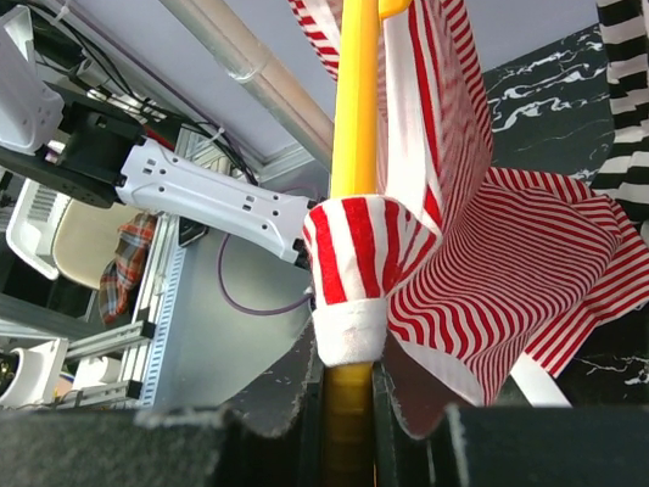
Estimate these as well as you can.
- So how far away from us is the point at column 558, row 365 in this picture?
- 42cm
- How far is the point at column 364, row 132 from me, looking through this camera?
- 12cm
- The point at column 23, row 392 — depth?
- 92cm
